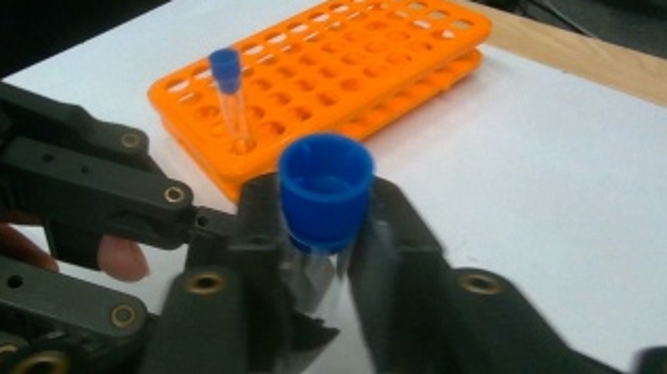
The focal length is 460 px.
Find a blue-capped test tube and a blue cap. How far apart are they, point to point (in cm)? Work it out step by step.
Blue-capped test tube: at (224, 57), depth ≈ 23.2 cm
Blue cap: at (325, 164), depth ≈ 8.8 cm
Gap in the image plane ≈ 7.1 cm
Depth gap = 23.2 - 8.8 = 14.4 cm
Total distance = √(gap in the image plane² + depth gap²) = √(7.1² + 14.4²) = 16.1 cm
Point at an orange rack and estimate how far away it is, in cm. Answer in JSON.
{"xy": [344, 68], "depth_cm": 32.2}
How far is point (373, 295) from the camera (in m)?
0.083
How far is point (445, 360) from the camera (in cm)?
6.8
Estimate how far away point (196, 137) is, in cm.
29.6
